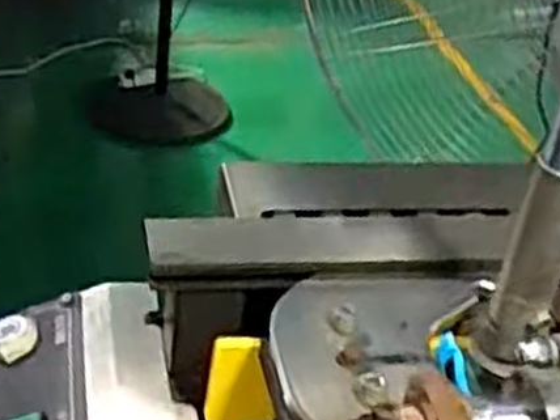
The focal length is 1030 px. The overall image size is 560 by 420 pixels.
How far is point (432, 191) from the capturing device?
866mm

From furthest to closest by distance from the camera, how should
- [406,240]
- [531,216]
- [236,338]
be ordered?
[406,240], [236,338], [531,216]

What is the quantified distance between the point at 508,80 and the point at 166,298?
1.964 feet

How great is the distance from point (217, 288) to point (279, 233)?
0.065m

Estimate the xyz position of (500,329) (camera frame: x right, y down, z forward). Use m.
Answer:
(0.140, 0.076, 0.650)

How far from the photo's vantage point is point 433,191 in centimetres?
86.6

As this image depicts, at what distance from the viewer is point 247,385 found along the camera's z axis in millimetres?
704

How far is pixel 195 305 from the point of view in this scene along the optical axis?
28.78 inches

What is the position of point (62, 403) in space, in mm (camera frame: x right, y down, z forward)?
(-157, 140, 736)

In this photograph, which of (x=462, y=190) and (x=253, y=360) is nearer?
(x=253, y=360)

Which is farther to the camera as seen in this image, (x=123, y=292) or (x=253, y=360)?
(x=123, y=292)

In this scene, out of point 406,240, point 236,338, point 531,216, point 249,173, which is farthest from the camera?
point 249,173

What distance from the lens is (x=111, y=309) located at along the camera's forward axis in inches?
32.28

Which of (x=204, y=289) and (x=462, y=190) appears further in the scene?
(x=462, y=190)

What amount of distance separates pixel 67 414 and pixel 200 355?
0.102m

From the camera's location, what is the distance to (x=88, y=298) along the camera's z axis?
2.666ft

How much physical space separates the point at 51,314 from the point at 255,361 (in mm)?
203

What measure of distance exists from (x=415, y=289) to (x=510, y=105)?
0.546 meters

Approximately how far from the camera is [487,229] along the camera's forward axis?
78.8 centimetres

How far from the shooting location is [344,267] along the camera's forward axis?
0.722 meters

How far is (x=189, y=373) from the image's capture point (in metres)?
0.739

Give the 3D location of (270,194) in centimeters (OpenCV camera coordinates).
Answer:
(-0.8, -1.3, 86.4)

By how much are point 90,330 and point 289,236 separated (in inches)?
7.02
